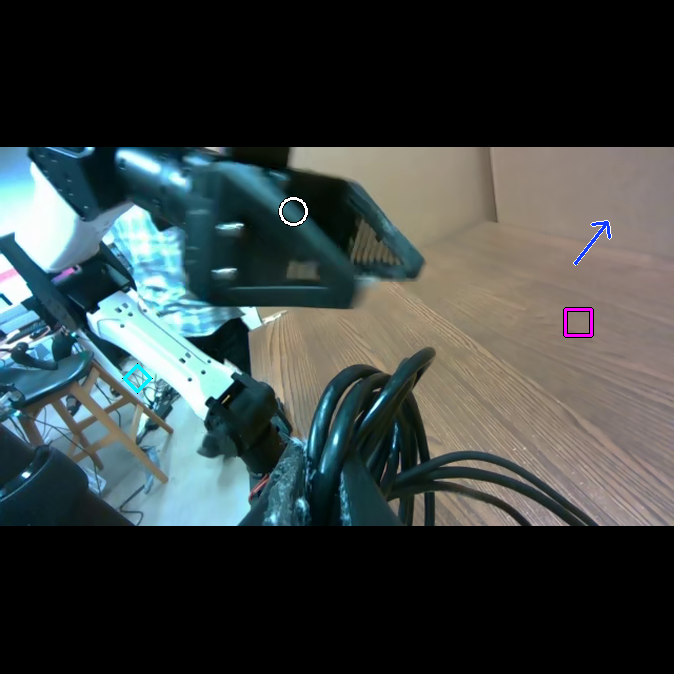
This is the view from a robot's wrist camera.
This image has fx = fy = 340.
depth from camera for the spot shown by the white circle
14.2 cm
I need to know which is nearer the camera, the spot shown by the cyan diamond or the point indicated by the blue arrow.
the point indicated by the blue arrow
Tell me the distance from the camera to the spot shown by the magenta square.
55.8 cm
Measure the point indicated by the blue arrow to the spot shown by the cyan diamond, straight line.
326.6 cm
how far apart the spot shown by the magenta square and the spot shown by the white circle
59.3 cm
